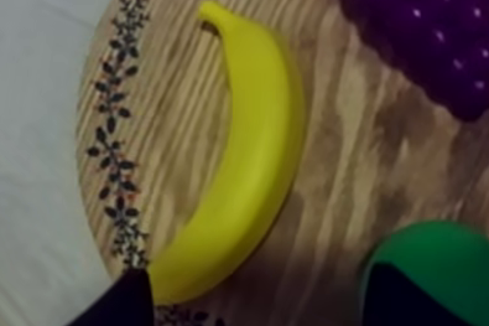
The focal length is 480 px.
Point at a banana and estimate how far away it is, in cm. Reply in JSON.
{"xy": [239, 167], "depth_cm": 21.4}
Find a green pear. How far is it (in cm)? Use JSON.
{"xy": [454, 273], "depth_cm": 16.7}
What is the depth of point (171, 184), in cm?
25.3
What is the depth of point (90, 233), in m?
0.27
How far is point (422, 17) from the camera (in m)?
0.20
